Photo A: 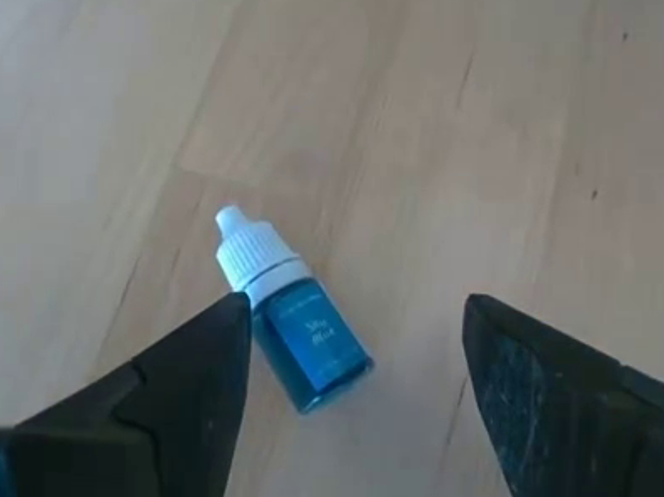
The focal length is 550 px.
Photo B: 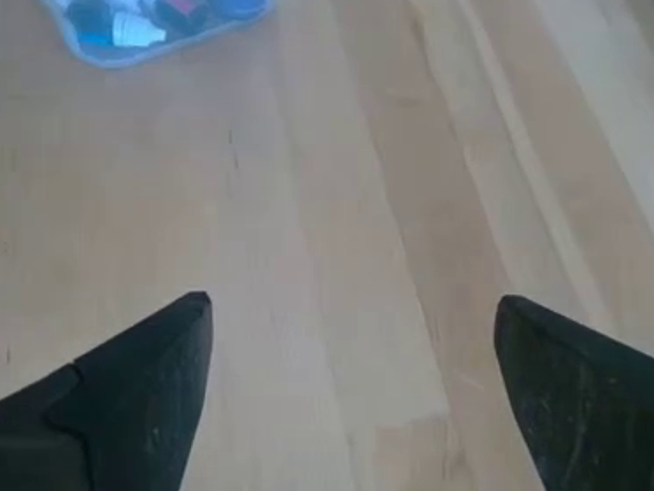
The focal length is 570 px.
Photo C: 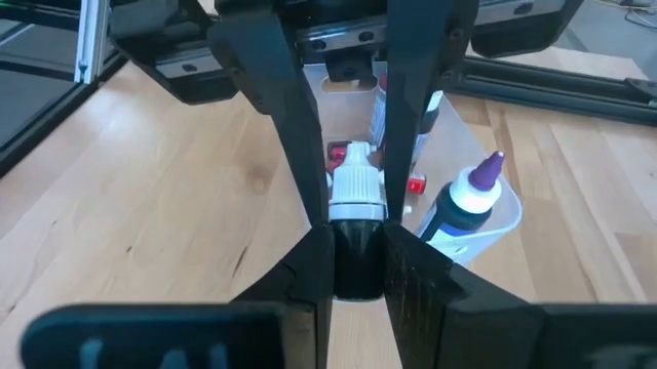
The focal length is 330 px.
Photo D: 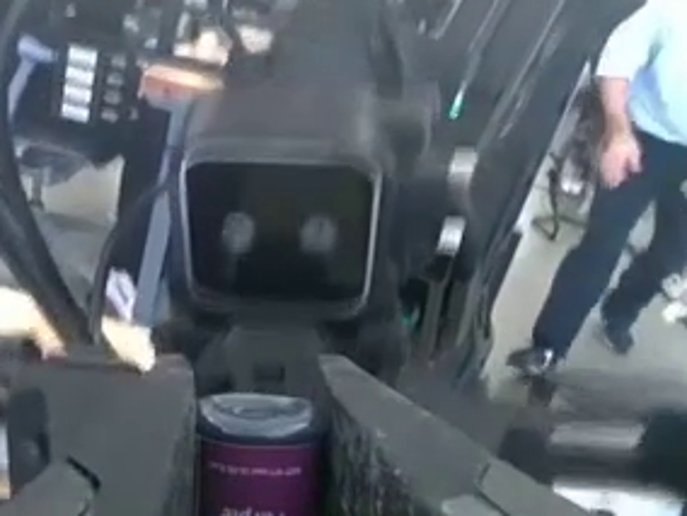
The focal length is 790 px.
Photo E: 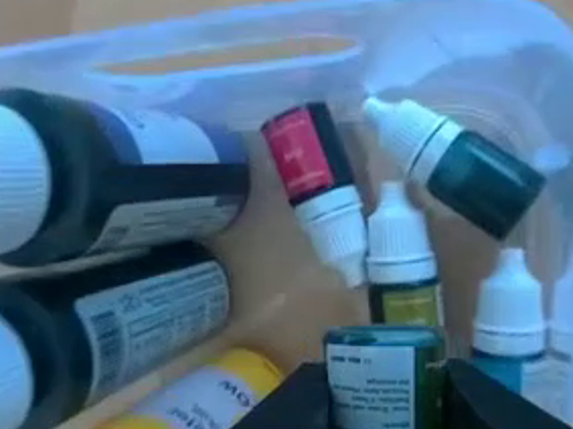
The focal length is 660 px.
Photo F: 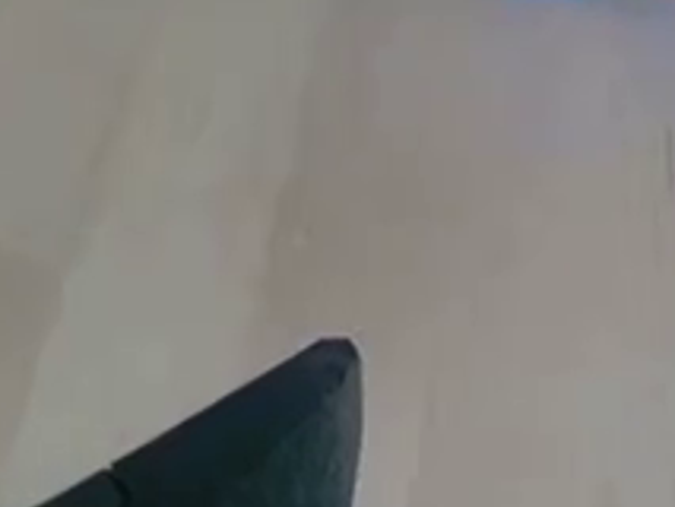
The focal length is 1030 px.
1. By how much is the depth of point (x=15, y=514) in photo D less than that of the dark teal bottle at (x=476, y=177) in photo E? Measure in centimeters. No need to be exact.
10 centimeters
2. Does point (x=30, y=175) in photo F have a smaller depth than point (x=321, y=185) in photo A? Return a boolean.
false
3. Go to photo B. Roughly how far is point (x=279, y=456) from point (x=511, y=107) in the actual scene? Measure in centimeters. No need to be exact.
around 23 centimeters
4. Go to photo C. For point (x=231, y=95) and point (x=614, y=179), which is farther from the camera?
point (x=614, y=179)
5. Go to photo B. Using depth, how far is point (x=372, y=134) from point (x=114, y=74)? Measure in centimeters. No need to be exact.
around 14 centimeters
